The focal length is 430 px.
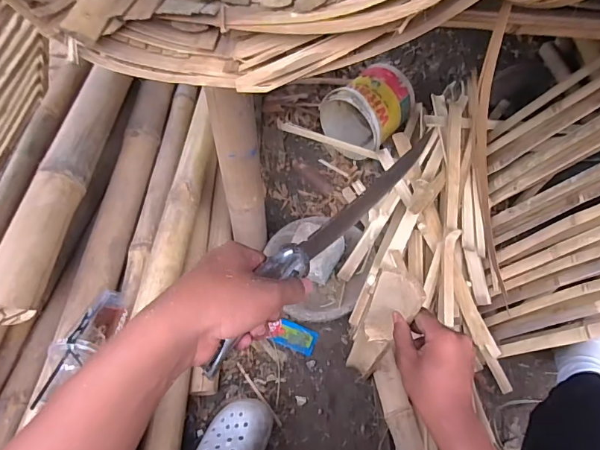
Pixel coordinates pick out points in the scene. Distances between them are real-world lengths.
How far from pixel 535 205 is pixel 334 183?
47.9 centimetres

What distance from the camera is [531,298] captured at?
2.522 feet

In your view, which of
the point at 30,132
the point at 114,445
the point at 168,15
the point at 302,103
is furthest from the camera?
the point at 302,103

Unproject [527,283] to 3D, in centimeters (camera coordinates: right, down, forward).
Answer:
(43.3, 11.2, 77.0)

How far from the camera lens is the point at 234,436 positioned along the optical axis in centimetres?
72.5

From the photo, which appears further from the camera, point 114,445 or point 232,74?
point 232,74

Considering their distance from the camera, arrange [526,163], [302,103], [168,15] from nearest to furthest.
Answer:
[168,15] → [526,163] → [302,103]

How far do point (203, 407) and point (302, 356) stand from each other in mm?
212

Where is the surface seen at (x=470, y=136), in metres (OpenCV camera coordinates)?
(0.398, -0.201, 0.970)

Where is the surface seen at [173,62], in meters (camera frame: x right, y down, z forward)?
(-0.107, -0.140, 0.395)

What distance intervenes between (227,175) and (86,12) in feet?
1.364

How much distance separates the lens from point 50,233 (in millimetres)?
746

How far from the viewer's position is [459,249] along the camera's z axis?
84.9 cm

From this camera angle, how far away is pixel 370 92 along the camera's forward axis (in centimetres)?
103.9

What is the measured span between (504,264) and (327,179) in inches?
19.22

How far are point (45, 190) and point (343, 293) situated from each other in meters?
0.574

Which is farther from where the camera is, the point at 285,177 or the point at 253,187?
the point at 285,177

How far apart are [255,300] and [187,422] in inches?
24.20

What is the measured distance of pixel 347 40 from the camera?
0.338 metres

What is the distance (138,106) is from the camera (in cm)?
101.8

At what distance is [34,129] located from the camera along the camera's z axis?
3.231 feet

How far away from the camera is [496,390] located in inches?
31.16

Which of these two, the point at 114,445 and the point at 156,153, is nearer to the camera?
the point at 114,445
